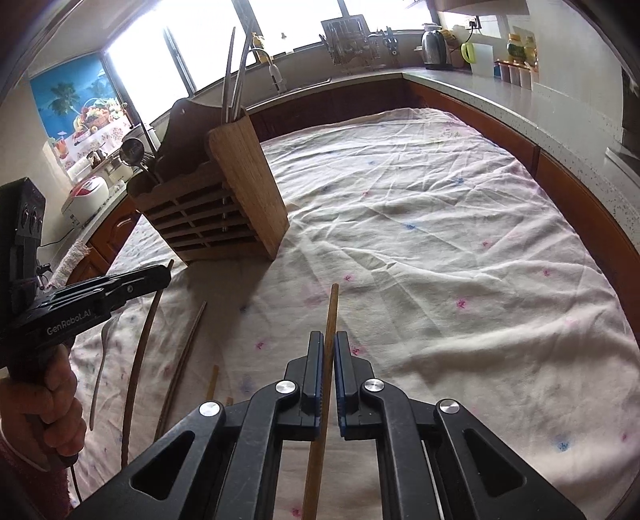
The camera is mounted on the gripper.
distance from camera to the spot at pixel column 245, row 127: 0.186 m
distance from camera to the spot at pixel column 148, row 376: 0.189 m
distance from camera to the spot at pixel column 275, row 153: 0.440 m
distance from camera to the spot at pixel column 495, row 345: 0.127 m
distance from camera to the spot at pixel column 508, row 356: 0.119 m
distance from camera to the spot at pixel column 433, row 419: 0.068 m
